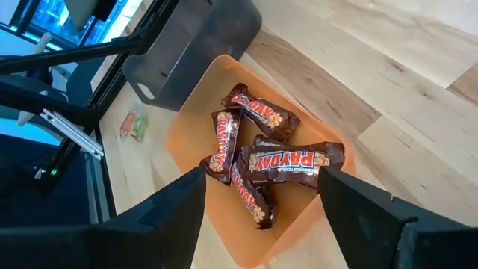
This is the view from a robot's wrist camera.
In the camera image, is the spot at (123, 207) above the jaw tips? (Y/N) N
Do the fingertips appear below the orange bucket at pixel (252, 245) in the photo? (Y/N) N
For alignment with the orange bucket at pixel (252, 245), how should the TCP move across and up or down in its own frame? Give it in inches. left: 0.1, then down: 4.4
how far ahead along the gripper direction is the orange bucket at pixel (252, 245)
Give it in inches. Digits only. 2.8
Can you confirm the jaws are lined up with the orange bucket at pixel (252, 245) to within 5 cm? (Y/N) N
